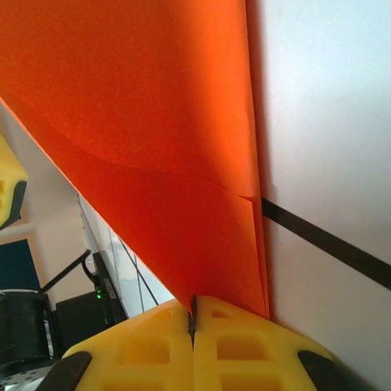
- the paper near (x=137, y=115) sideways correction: Left by 1.4 centimeters
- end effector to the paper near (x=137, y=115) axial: 1.0 centimeters
